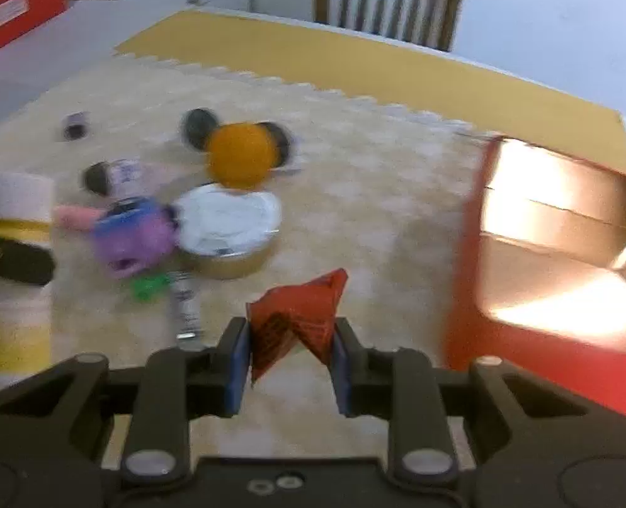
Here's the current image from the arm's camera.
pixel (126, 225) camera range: 27.2 cm
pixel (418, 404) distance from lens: 7.6 cm
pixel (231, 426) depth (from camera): 23.9 cm
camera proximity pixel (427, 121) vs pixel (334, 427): pixel (334, 427)
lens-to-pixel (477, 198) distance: 31.0 cm
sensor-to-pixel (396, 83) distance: 50.1 cm
